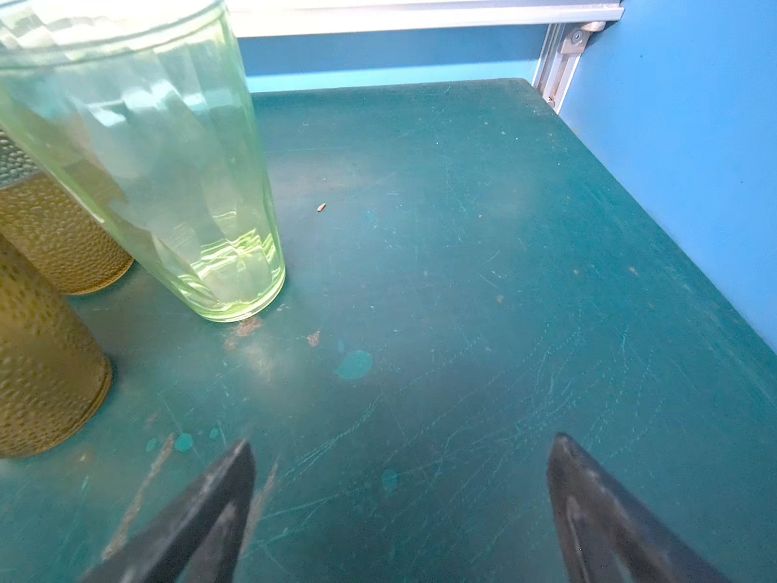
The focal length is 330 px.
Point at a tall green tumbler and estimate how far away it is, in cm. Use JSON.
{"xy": [111, 83], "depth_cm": 9.4}
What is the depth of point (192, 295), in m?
0.17
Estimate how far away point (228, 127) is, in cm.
12.2
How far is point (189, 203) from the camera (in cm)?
12.8
